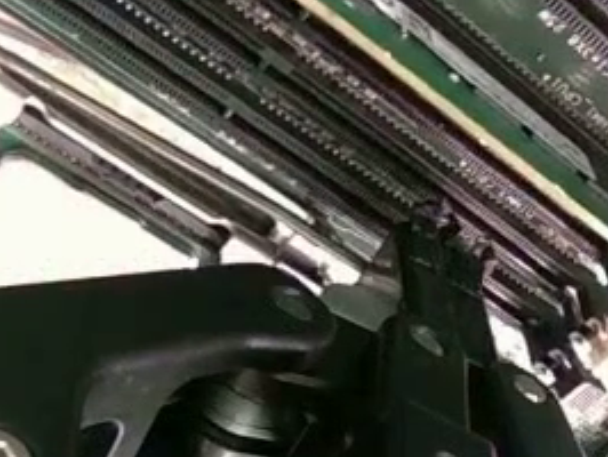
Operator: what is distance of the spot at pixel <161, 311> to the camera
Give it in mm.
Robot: It's 103 millimeters away.
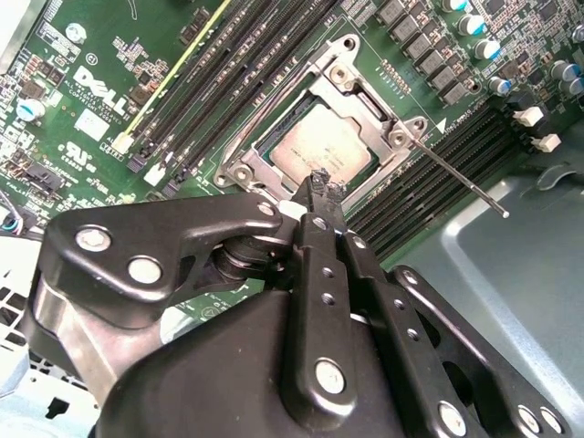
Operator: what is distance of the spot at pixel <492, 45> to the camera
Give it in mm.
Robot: It's 166 millimeters away.
